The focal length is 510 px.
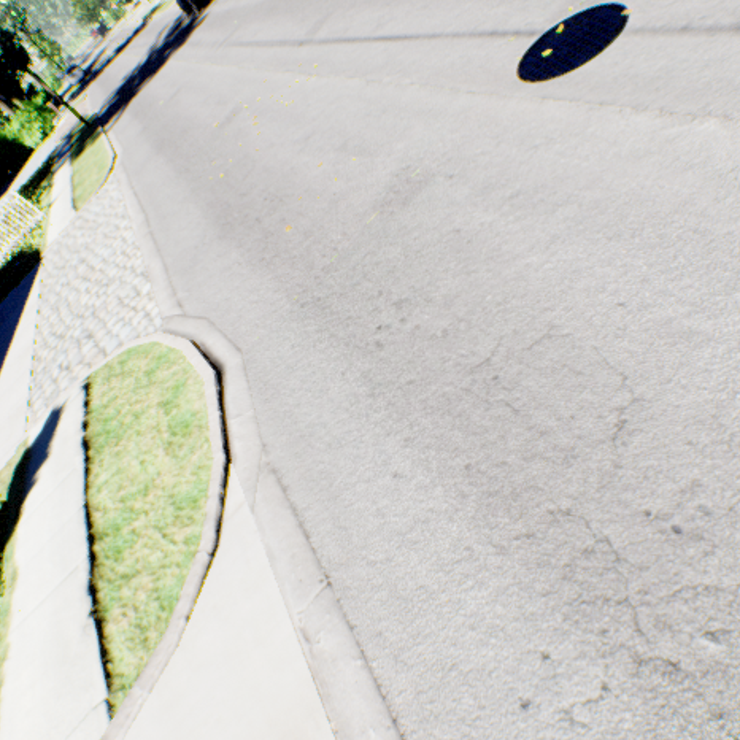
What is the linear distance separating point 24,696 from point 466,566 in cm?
442

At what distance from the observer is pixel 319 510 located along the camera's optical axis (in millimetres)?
3851

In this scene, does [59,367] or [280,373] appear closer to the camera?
[280,373]

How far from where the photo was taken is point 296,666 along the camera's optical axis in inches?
127

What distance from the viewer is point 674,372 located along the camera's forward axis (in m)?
2.87

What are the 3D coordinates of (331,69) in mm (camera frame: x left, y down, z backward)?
(704, -5520, -9588)

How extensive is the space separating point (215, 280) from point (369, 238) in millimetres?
2832

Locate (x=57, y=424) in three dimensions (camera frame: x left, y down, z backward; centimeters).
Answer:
(463, 83, -766)

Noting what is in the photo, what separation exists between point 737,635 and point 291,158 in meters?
8.14

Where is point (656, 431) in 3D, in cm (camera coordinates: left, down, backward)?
(-158, 34, -275)

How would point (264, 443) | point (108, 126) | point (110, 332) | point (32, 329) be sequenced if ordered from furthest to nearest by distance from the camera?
point (108, 126) > point (32, 329) > point (110, 332) > point (264, 443)

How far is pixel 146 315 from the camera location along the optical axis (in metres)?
8.19

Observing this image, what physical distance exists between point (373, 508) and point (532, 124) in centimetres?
398

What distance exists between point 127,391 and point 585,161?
6.00 meters

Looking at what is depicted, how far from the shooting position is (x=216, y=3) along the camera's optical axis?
1001 inches

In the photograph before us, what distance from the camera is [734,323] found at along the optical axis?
283 centimetres

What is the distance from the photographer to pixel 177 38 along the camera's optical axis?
27.1 meters

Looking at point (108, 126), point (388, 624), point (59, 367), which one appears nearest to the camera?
point (388, 624)

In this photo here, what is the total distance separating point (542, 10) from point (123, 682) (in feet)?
26.6

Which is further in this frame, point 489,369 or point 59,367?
point 59,367

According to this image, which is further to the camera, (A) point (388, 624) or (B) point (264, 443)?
(B) point (264, 443)

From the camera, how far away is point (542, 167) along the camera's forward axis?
4.56m

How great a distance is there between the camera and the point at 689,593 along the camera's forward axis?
2.27 metres
